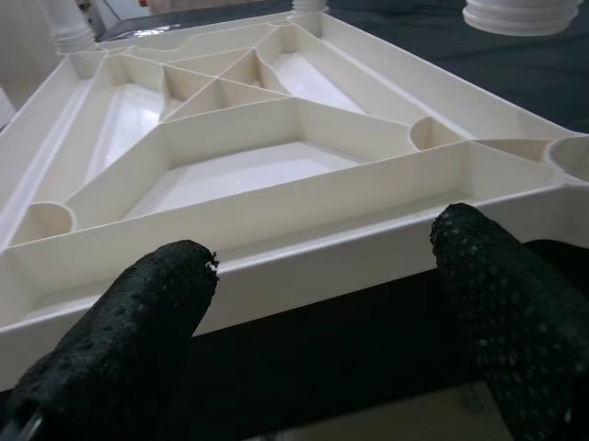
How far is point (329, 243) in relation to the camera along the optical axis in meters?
0.118

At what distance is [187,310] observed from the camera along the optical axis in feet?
0.268

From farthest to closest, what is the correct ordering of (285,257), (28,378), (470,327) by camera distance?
(285,257) > (470,327) > (28,378)

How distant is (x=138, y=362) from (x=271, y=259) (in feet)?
0.188

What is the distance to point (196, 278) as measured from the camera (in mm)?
88

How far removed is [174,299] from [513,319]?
64mm

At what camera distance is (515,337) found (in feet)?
0.214

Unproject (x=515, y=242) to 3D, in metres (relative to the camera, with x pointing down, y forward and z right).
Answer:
(0.005, 0.077, 0.046)

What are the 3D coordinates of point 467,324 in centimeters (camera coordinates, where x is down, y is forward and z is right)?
(2.3, 7.9, 3.6)

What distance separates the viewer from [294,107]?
219 millimetres

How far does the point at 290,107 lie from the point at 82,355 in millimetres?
187

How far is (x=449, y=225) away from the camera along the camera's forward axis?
9.0 cm

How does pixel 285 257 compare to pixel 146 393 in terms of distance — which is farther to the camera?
pixel 285 257

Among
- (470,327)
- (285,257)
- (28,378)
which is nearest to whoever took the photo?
(28,378)

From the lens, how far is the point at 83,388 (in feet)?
0.172

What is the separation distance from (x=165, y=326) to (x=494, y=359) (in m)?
0.063

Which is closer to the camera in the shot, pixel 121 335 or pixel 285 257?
pixel 121 335

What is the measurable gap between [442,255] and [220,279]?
6.4 cm

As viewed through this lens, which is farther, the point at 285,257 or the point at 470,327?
the point at 285,257

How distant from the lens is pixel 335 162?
0.668 ft

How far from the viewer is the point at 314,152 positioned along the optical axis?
0.698 feet

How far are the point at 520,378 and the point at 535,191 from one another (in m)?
0.075

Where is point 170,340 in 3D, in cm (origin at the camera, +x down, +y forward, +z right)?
(2.4, 7.3, -2.5)
